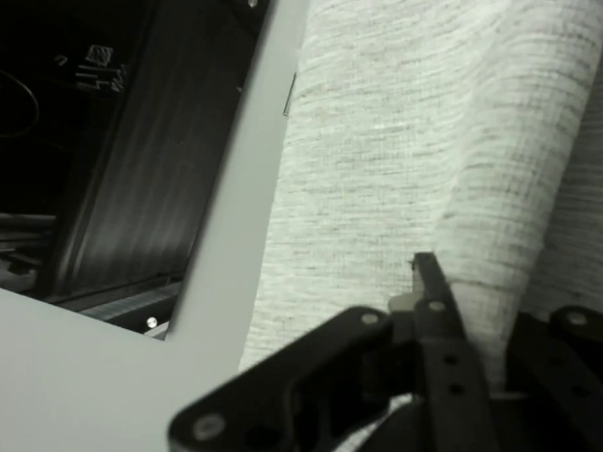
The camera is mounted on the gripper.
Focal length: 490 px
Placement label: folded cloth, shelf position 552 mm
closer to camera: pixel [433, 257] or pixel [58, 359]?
pixel [433, 257]

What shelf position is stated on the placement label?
The stated shelf position is 552 mm.

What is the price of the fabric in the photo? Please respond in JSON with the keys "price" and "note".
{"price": null, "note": "The price of the fabric cannot be determined from the photo."}

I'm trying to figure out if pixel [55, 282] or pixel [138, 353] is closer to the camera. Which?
pixel [138, 353]

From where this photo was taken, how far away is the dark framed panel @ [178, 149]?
~118.2 cm

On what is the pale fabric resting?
On a light grey surface

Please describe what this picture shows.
A black robotic gripper is positioned at a fold in a pale, streaked fabric lying on a light grey surface, with a dark area visible on the left.

